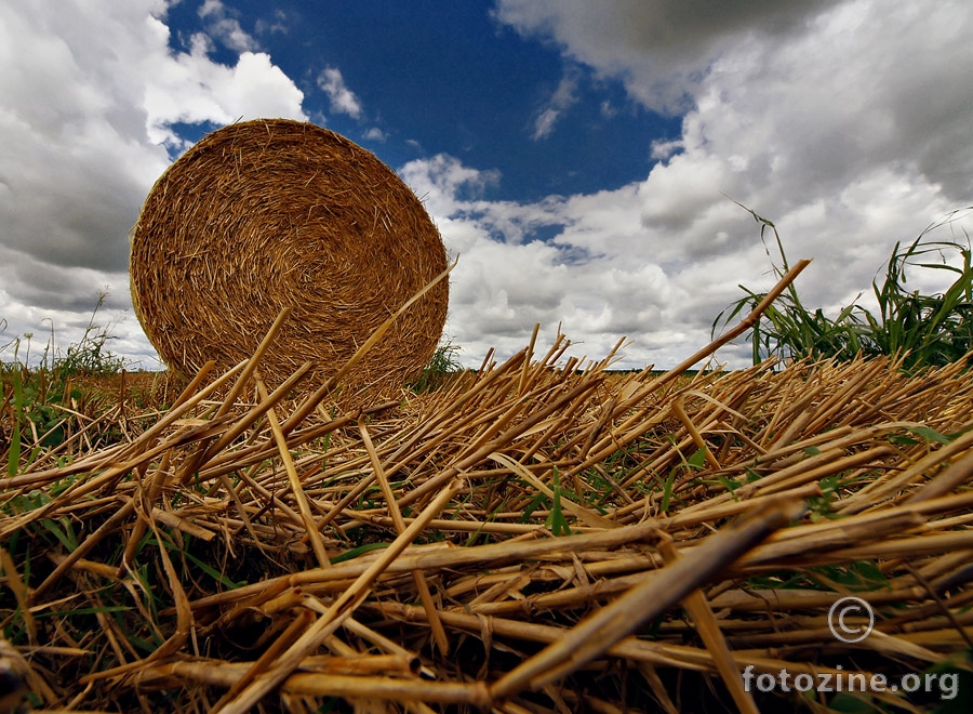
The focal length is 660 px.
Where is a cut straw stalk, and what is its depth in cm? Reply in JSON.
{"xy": [643, 602], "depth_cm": 22.0}
